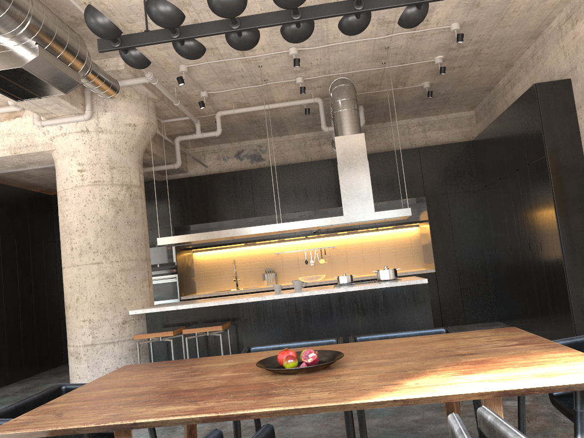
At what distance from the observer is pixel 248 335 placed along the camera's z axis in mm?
5845

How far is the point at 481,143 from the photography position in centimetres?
802

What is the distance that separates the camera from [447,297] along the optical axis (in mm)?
8326

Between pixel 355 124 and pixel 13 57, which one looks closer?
pixel 13 57

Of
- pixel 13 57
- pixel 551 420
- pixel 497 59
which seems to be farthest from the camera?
pixel 497 59

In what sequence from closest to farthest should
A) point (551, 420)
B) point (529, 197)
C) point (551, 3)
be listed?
point (551, 420), point (551, 3), point (529, 197)

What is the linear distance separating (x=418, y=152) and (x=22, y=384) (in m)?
7.13

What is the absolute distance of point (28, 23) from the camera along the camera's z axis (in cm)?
379

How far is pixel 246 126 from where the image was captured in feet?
29.4

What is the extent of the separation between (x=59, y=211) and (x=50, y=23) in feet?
9.61

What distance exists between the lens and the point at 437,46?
636 cm

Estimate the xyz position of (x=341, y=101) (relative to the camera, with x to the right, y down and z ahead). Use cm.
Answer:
(62, -147, 629)

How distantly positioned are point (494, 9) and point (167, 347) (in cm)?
545

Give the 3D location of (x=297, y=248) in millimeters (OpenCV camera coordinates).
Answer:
(114, 571, 9646)

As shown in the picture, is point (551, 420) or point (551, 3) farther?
point (551, 3)

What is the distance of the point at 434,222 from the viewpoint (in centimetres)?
845

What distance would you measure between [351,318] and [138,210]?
9.84 ft

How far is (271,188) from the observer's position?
876 centimetres

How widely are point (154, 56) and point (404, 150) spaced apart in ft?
14.9

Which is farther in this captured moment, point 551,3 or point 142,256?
point 142,256

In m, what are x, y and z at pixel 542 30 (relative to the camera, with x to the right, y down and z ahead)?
(3.09, -2.32, 6.23)

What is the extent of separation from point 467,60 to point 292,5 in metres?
5.27

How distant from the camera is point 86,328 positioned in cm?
599
